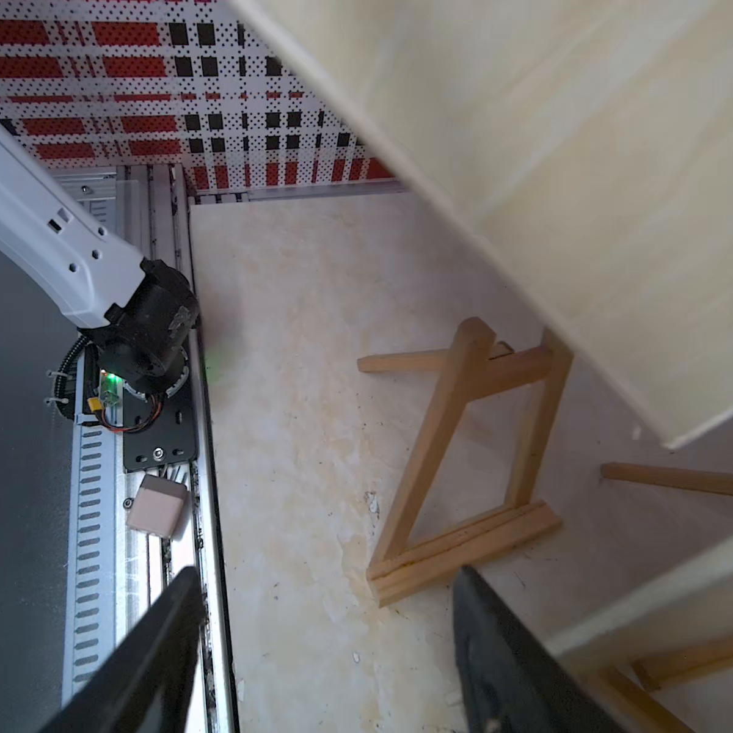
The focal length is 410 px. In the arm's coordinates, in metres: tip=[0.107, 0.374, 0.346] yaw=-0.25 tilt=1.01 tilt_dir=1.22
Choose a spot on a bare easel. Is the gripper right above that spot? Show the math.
Bare easel: pixel (481, 368)
Going straight down, the gripper lands at: (268, 617)
Error right in the picture ~ 0.113 m
Error up in the picture ~ 0.121 m
Picture right, in the arm's axes = (cos(yaw), sin(yaw)) = (cos(-0.25), sin(-0.25)) = (0.969, -0.247)
Picture up, in the arm's axes = (-sin(yaw), cos(yaw)) = (0.247, 0.969)
Move = error right * picture right + error up * picture up = 0.113 * (0.969, -0.247) + 0.121 * (0.247, 0.969) = (0.139, 0.089) m
Target = tip + move = (0.107, 0.374) + (0.139, 0.089) = (0.246, 0.463) m
Distance to move = sqrt(0.139**2 + 0.089**2) = 0.165 m
Lined up (within 0.02 m)? 0.165 >= 0.02, so no
